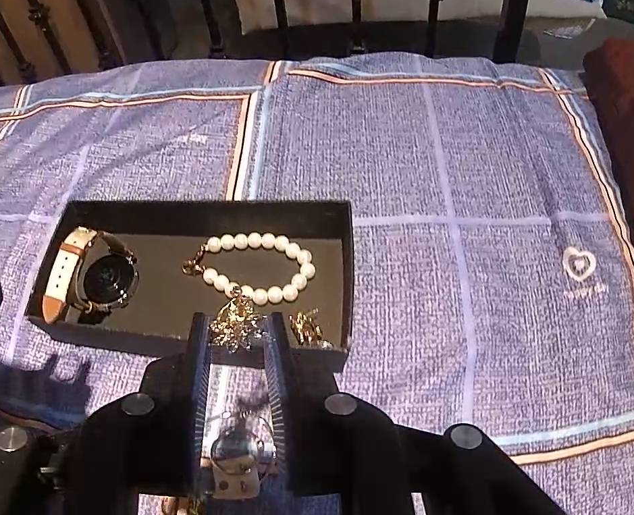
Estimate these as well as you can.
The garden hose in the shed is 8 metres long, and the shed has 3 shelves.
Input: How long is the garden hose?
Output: 8 metres
Input: The white-strapped watch at 94,275 and the spot at 236,457: which is further from the camera?
Output: Between the spot at 236,457 and the white-strapped watch at 94,275, the one that lies farther from the camera is the white-strapped watch.
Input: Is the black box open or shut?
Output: Open
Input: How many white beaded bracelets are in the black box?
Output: One
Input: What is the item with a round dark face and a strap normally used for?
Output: Telling the time
Input: Is it the spot at pixel 487,132 or the spot at pixel 70,85 that's closer to the camera?
Output: Weighing the spot at pixel 487,132 against the spot at pixel 70,85 for camera distance, the nearer is the spot at pixel 487,132.
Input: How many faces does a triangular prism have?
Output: Five
Input: Guess how far the spot at pixel 108,254 is from the lens.
Output: Looking through the camera, the spot at pixel 108,254 is about 281 millimetres away.
